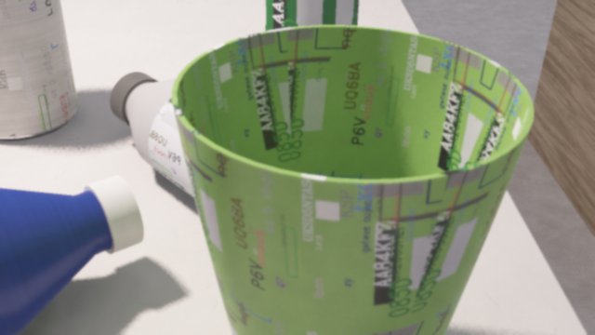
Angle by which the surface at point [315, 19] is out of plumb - 0°
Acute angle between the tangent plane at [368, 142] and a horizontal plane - 81°
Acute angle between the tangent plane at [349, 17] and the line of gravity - 0°
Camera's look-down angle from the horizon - 32°
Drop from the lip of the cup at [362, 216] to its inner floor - 11.0 cm
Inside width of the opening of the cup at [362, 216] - 9.6 cm
